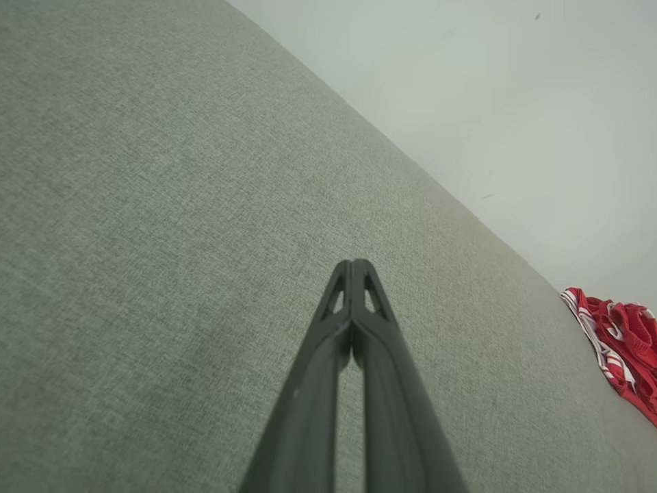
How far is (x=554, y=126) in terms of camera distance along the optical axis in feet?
1.66

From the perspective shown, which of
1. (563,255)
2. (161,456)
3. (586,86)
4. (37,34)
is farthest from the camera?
(563,255)

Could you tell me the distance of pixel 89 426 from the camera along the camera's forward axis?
11.0 centimetres

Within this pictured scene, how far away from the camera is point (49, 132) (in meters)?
0.15

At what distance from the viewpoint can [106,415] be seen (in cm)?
11.4

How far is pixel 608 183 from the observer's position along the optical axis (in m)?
0.54

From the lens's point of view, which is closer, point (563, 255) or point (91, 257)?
point (91, 257)

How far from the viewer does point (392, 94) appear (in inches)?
20.65

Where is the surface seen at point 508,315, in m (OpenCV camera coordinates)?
(0.165, 0.064, 0.299)

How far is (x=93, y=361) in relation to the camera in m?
0.12

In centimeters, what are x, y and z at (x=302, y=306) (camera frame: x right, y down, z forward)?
(-1.4, 3.1, 17.4)

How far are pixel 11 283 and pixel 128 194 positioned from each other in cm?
5.5

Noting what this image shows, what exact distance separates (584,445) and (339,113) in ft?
1.22

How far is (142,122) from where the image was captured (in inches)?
6.92

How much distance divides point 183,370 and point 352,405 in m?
0.08

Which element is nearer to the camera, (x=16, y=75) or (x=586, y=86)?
(x=16, y=75)

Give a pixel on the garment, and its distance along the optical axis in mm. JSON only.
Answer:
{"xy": [634, 355], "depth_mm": 397}

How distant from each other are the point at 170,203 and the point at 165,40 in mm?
148
